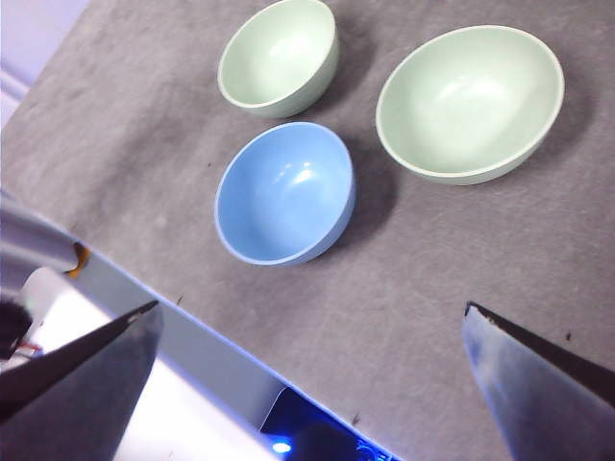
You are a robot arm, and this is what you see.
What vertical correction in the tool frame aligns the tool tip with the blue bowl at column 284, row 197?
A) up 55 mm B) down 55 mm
B)

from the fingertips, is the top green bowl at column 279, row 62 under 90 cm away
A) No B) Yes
B)

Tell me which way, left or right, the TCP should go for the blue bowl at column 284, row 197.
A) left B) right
A)

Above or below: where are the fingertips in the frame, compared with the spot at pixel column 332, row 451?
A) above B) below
A)

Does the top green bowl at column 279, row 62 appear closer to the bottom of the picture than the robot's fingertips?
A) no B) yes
A)

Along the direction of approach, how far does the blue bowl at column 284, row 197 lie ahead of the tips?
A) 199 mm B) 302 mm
B)

